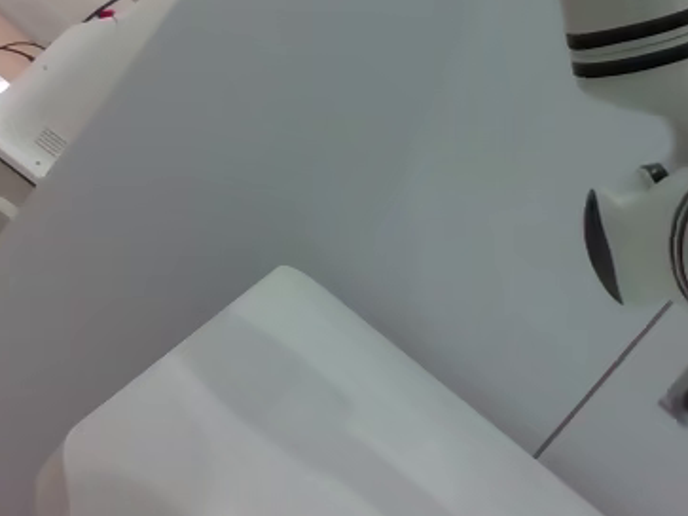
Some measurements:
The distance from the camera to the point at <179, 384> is 19.7 inches.
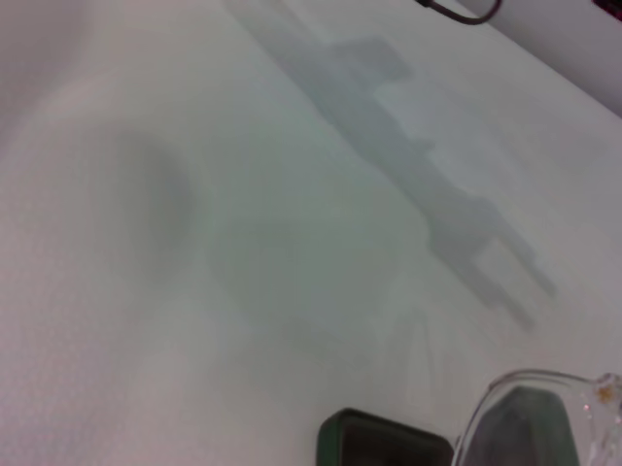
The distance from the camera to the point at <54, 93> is 11.3 inches.
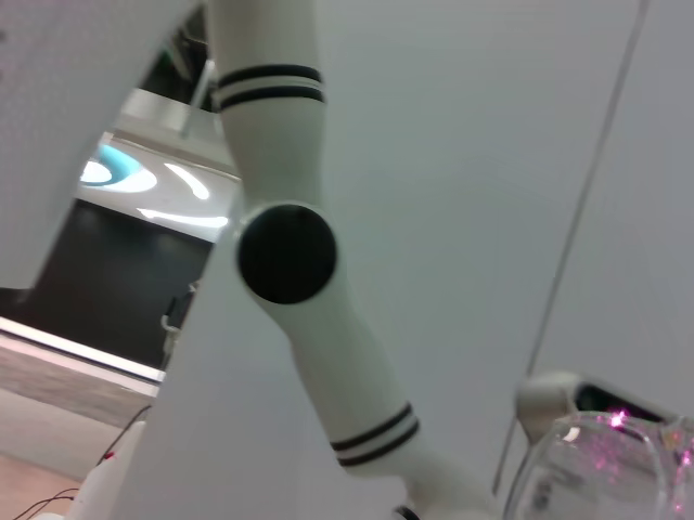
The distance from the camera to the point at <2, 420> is 127.4 inches.
